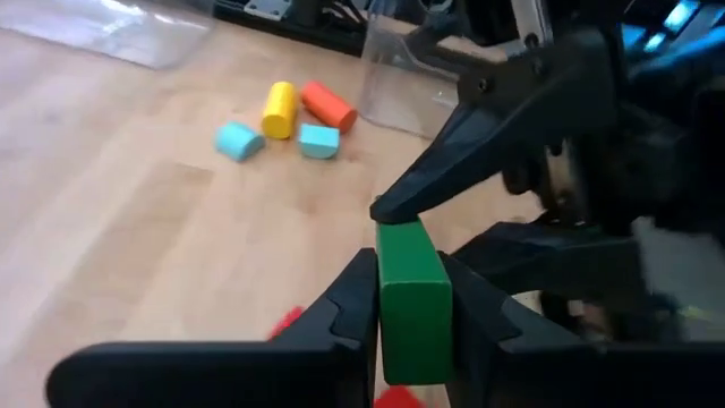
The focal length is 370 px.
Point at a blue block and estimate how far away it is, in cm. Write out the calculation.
Location: (318, 141)
Edge pixels: (298, 139), (337, 144)
Span in pixels = √((337 − 298)² + (144 − 139)²) = 39 px
Physical span ≈ 3.7 cm
Depth = focal length × physical span ÷ span in pixels = 370 × 3.7 ÷ 39 = 35.1 cm
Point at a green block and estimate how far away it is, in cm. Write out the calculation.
Location: (416, 294)
Edge pixels: (380, 304), (450, 301)
Span in pixels = √((450 − 380)² + (304 − 301)²) = 70 px
Physical span ≈ 1.5 cm
Depth = focal length × physical span ÷ span in pixels = 370 × 1.5 ÷ 70 = 7.9 cm
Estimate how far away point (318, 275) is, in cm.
27.1
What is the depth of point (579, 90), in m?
0.111
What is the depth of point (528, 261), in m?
0.122
